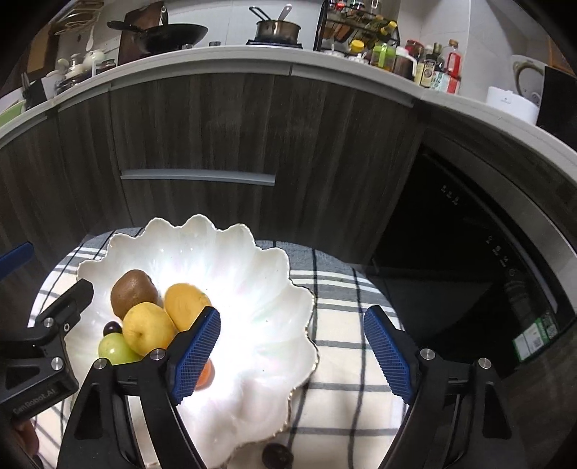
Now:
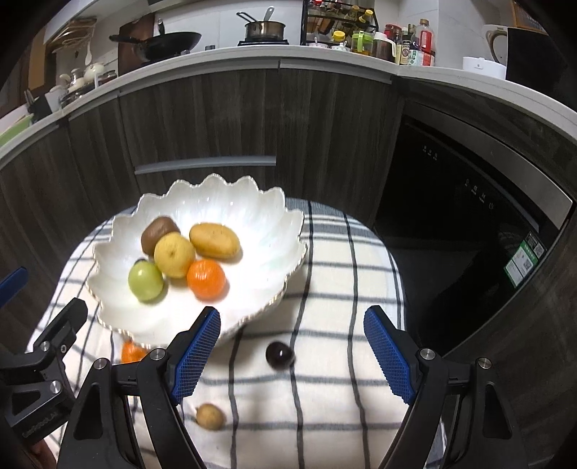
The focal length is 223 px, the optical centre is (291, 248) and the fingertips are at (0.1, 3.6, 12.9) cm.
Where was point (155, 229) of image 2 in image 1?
[126, 290]
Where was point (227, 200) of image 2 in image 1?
[214, 252]
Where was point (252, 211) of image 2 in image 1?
[245, 272]
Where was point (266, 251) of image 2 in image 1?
[262, 329]
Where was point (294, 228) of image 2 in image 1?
[302, 314]
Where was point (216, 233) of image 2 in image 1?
[199, 306]
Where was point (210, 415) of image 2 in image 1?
out of view
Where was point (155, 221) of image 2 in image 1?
[126, 276]
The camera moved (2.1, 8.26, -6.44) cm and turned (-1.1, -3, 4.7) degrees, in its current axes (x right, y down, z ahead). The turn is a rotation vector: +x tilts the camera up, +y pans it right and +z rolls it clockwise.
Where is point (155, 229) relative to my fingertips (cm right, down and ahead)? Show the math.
Same point in image 1: (126, 290)
Lens distortion: too large to triangulate
Estimated depth ≈ 26.4 cm
Right of the camera ≈ -18.7 cm
Down from the camera ≈ -2.6 cm
From the fingertips = (right, down, depth) − fingertips = (-18.7, -2.6, 26.4) − (0.1, 3.6, 12.9) = (-18.8, -6.2, 13.5) cm
Between the fingers? no
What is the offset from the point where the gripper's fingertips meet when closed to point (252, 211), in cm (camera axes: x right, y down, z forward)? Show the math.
Same point in image 1: (245, 272)
Lens distortion: small
Without the rotation = (245, 272) rotated by (1.1, 3, -4.7) degrees = (259, 271)
Parallax in y = 271 − 211 = 60 px
Pixels from centre = 271 − 248 = 23 px
Depth = (focal length × move down − pixels from centre × move ahead) / parallax = (223 × 8.26 − 23 × (-6.44)) / 60 = (1841.98 − (-148.12)) / 60 = 1990.1 / 60 = 33.2 cm
Right of the camera ≈ -6.0 cm
Down from the camera ≈ -5.7 cm
From the fingertips = (right, down, depth) − fingertips = (-6.0, -5.7, 33.2) − (0.1, 3.6, 12.9) = (-6.1, -9.3, 20.3) cm
Between the fingers? no
